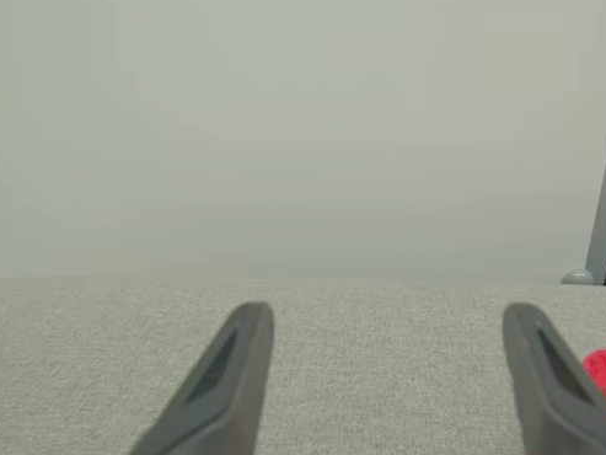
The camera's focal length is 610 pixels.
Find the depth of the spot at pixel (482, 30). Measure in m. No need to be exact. approximately 0.62 m
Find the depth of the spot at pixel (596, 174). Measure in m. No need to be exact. approximately 0.65 m
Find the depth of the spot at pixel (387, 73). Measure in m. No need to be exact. approximately 0.65 m
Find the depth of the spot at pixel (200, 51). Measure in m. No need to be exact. approximately 0.68 m
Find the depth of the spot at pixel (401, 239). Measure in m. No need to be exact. approximately 0.72 m
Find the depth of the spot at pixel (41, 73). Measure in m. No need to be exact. approximately 0.72 m
